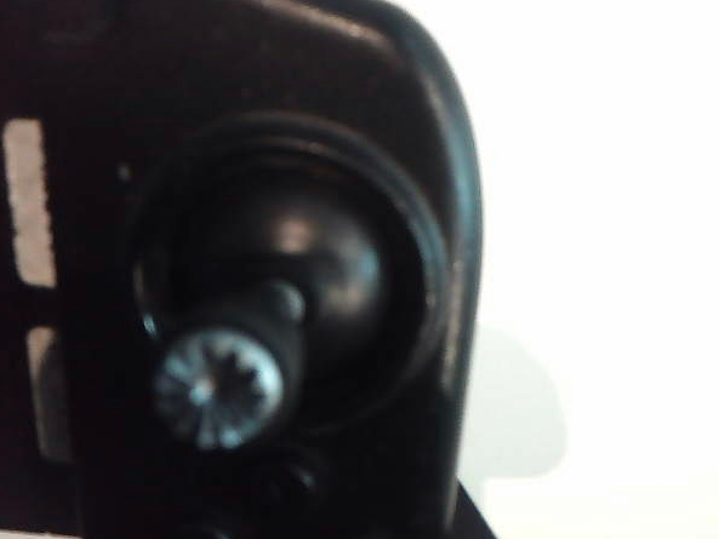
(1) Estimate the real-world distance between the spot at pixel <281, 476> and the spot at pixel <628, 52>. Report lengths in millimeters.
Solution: roughly 72 millimeters
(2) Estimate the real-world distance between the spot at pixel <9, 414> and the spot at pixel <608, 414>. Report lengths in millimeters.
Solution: roughly 96 millimeters
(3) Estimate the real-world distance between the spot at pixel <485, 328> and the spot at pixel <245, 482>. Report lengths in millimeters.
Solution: roughly 50 millimeters
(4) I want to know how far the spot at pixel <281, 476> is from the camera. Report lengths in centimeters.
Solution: About 6.2 centimeters from the camera.
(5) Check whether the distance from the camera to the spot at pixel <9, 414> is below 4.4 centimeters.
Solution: No
